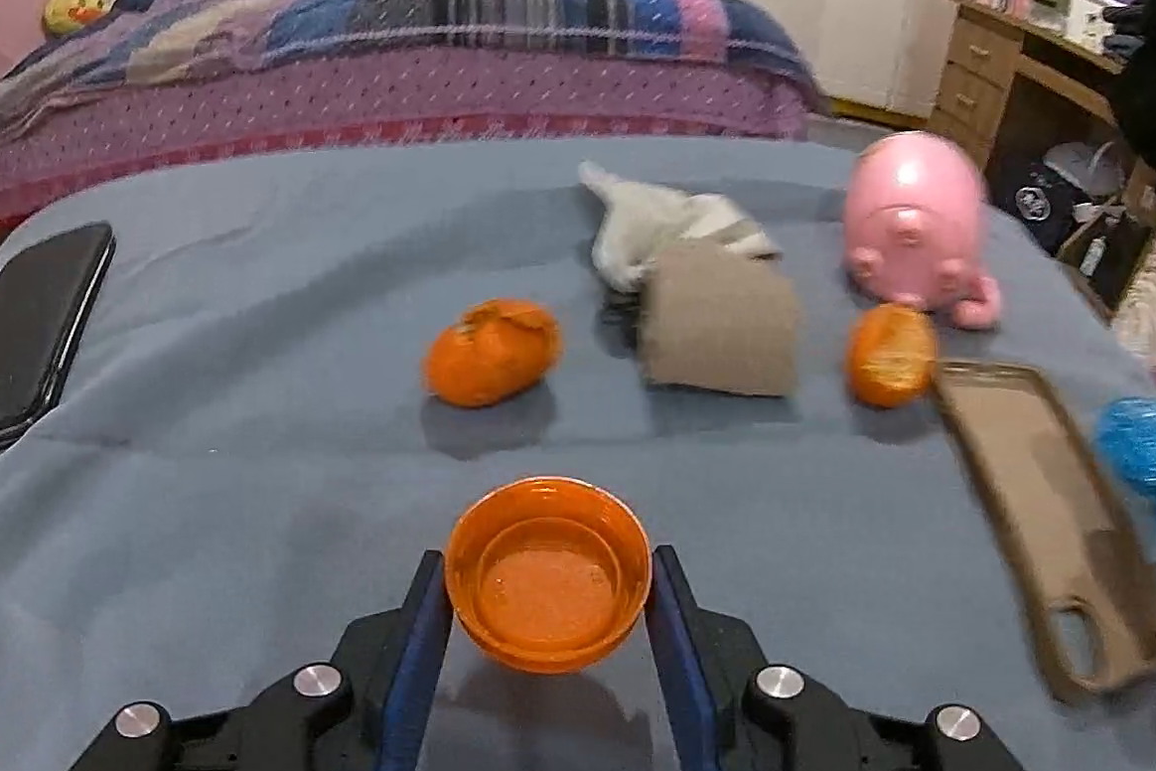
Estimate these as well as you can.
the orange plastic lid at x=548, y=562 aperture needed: 3.8 cm
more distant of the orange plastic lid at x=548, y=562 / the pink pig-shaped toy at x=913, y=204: The pink pig-shaped toy
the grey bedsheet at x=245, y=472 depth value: 17.7 cm
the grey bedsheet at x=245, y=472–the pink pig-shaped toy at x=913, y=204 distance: 28.3 cm
